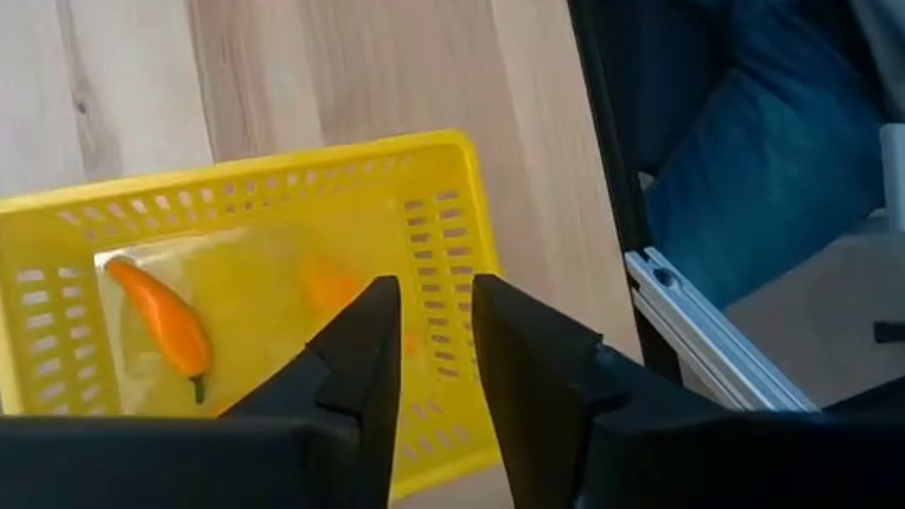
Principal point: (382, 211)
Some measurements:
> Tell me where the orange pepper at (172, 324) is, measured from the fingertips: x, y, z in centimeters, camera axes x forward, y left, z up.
(9.1, 8.7, -2.3)
